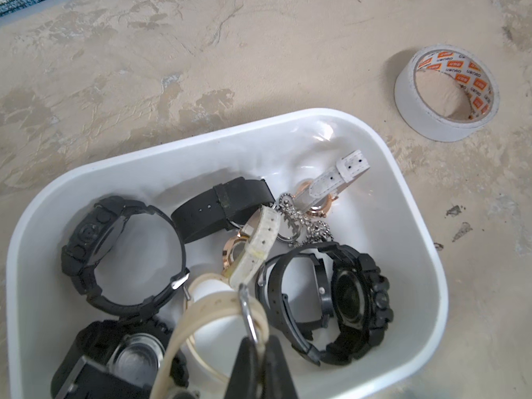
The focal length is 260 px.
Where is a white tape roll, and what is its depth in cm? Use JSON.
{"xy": [410, 95], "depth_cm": 24.7}
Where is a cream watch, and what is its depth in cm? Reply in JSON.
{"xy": [178, 337], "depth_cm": 10.0}
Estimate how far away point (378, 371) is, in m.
0.147
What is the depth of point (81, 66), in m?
0.255
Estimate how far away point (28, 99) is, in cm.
24.2
